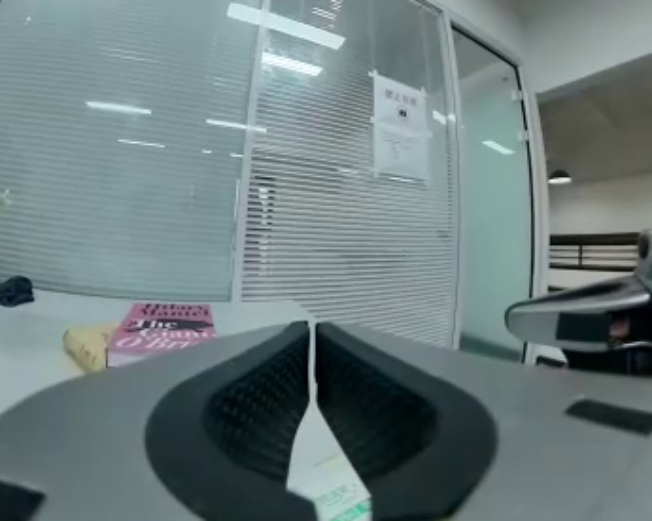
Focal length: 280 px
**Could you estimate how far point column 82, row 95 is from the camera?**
0.64 meters

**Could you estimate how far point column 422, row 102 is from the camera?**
1.25 meters

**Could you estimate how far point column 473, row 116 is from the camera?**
1.56 meters

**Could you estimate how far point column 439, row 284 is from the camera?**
1.41 meters

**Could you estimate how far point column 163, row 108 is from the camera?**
0.77 meters

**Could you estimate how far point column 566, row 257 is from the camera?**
2.04 meters

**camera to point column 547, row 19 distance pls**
1.56 meters

